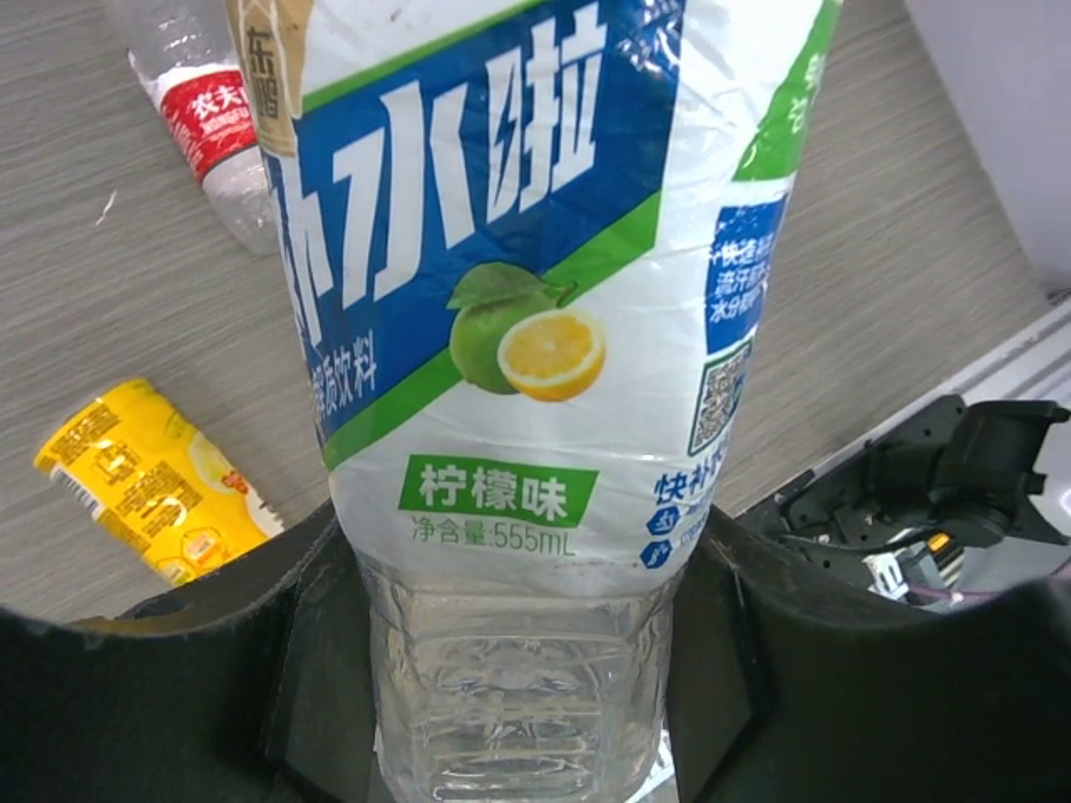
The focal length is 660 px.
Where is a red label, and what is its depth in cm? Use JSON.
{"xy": [206, 112], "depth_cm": 36.0}
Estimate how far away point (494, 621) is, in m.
0.09
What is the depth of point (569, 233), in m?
0.06
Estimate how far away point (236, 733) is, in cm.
6.4
